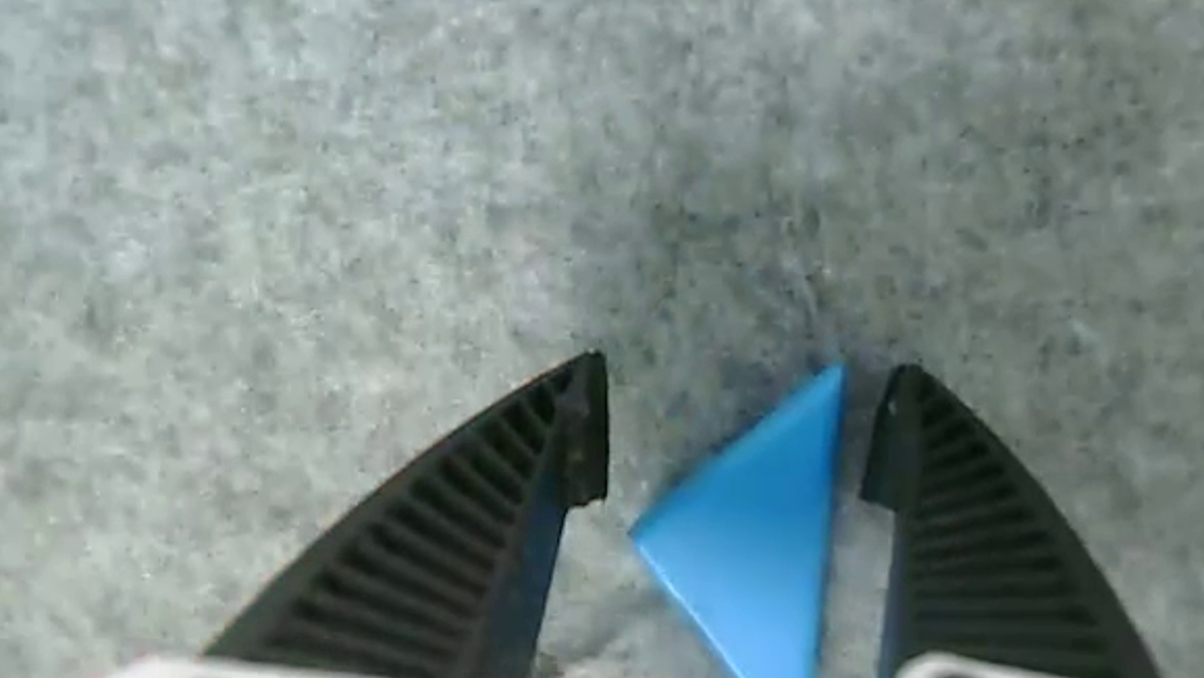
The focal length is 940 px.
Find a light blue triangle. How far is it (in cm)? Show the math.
Location: (751, 562)
Edge pixels: (632, 535), (831, 552)
Apparent size = sqrt((831 - 632)^2 + (552 - 535)^2) = 200 px
True size ≈ 2.5 cm
Depth = focal length * true size / apparent size = 940 * 2.5 / 200 = 11.8 cm
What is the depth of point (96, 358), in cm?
14.5
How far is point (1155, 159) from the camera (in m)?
0.117
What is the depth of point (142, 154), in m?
0.141
